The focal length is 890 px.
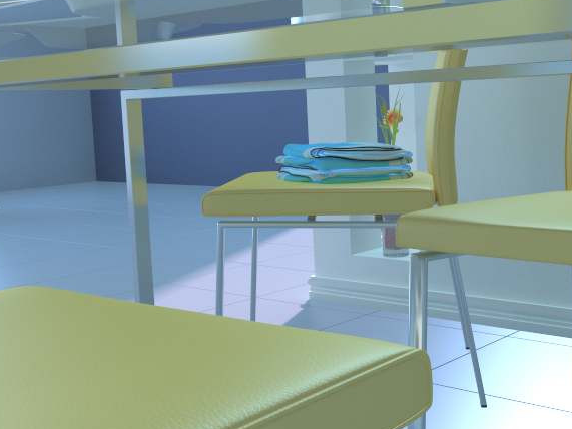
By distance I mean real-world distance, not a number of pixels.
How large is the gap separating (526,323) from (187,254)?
1.57 metres

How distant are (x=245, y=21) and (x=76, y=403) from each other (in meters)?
0.31

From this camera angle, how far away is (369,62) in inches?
90.3

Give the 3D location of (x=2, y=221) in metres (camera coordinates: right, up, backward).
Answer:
(-1.42, -0.03, -4.56)

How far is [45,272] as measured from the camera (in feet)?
9.89

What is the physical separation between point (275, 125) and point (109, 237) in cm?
194

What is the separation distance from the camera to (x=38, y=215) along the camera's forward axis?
4.76 m

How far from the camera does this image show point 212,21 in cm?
63

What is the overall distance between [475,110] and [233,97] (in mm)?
3856

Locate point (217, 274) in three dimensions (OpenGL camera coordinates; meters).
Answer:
(-0.11, -0.10, -1.50)

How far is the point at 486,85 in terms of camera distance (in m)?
1.94

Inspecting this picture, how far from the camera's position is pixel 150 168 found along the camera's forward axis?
21.0 ft

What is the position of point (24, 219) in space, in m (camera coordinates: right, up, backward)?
(-1.32, -0.02, -4.60)

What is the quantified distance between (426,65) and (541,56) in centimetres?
30

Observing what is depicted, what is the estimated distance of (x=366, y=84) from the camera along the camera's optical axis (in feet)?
3.84

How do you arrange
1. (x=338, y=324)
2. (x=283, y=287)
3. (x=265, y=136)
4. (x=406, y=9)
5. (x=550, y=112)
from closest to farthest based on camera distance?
(x=406, y=9) → (x=550, y=112) → (x=338, y=324) → (x=283, y=287) → (x=265, y=136)

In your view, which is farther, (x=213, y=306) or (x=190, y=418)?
(x=213, y=306)

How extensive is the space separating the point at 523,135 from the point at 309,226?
2.17 feet

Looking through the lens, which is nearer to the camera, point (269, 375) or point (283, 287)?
point (269, 375)

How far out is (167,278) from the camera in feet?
9.15

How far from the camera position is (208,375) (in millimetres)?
459

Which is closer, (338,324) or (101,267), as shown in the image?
(338,324)

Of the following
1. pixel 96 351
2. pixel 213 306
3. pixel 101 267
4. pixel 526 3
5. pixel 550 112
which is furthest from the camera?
pixel 101 267
